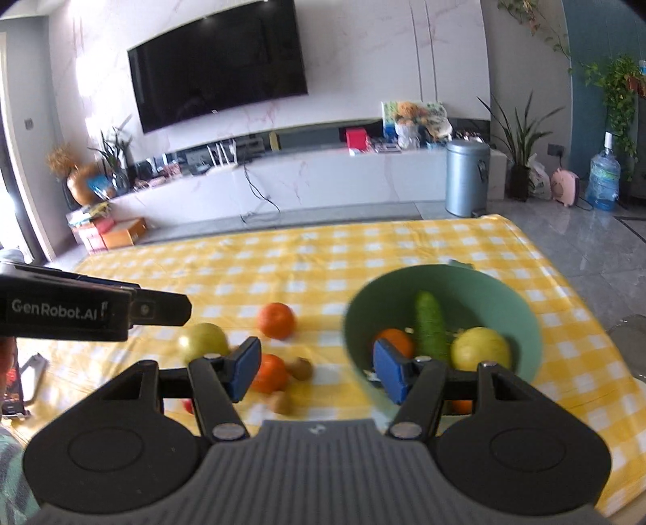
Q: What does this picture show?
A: A black gripper is held over a table with a checked cloth, loose fruit and a green bowl of produce, in a living room with a television on the wall.
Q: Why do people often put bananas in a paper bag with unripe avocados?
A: Bananas give off ethylene gas, which helps the avocados ripen faster.
Q: Depth ordering question: the green bowl seen at 496,291 in front of the yellow fruit seen at 480,349 relative to the camera?
A: no
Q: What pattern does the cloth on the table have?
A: It has a yellow and white checked pattern.
Q: the depth at the cucumber seen at 431,323 in centimetres? Number only.
A: 30
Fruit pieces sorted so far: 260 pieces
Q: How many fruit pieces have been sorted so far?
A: 260 pieces
